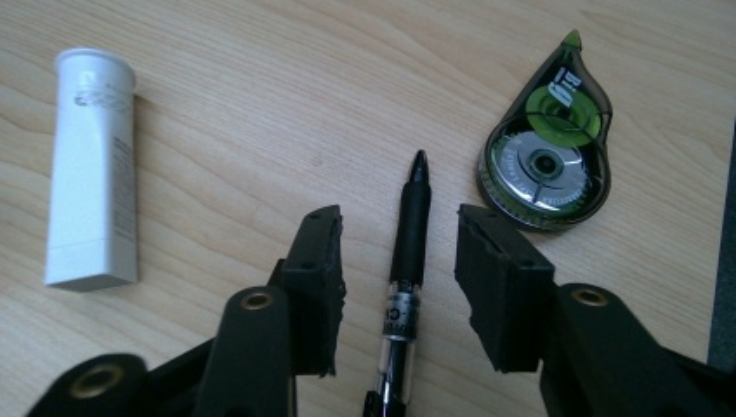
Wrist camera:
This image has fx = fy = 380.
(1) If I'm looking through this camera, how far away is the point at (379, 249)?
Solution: 14.3 cm
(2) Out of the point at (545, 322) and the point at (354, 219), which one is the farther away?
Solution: the point at (354, 219)
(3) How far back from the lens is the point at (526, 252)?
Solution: 7.5 cm
